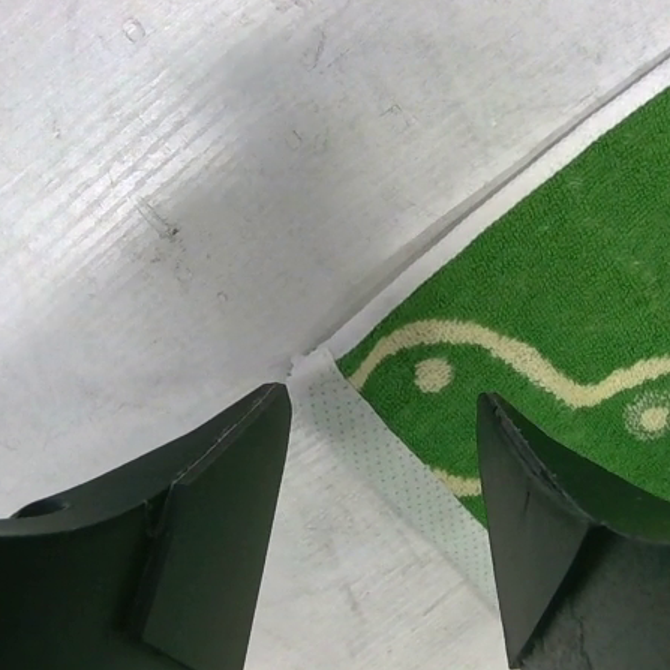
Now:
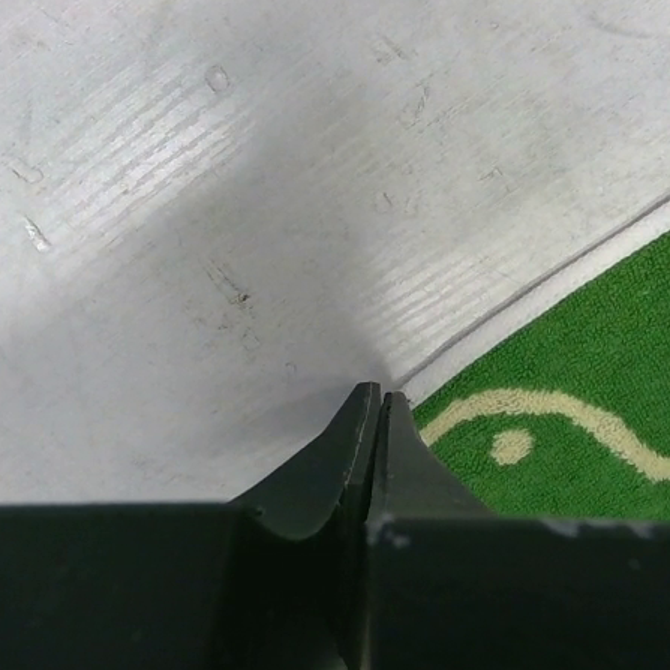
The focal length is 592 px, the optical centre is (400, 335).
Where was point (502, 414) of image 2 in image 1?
[421, 344]
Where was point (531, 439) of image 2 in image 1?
[450, 368]
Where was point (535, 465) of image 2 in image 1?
[459, 395]
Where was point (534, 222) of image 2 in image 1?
[434, 156]
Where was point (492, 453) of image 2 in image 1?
[415, 381]
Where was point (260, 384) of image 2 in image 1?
[193, 314]
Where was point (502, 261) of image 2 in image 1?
[409, 193]
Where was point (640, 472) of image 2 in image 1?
[559, 399]
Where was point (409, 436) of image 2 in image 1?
on the gripper
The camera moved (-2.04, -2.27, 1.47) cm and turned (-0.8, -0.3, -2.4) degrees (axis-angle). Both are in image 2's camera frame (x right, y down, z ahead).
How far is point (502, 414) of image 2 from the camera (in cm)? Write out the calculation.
Same point in image 1: (421, 344)
Lens distortion: small
With the camera's turn undone = (421, 344) rotated by (0.8, 0.3, 2.4) degrees = (424, 337)
Shift in x = 424 - 502 = -78 px
Pixels from centre = 424 - 400 = 24 px
Depth = (focal length × move right - pixels from centre × move ahead) / shift = (592 × (-2.04) - 24 × 1.47) / (-78) = (-1207.68 - 35.28) / (-78) = -1242.96 / (-78) = 15.9 cm
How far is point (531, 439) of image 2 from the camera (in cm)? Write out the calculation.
Same point in image 1: (450, 368)
Lens distortion: small
With the camera's turn undone = (450, 368) rotated by (0.8, 0.3, 2.4) degrees = (452, 362)
Shift in x = 452 - 531 = -79 px
Pixels from centre = 452 - 400 = 52 px
Depth = (focal length × move right - pixels from centre × move ahead) / shift = (592 × (-2.04) - 52 × 1.47) / (-79) = (-1207.68 - 76.44) / (-79) = -1284.12 / (-79) = 16.3 cm
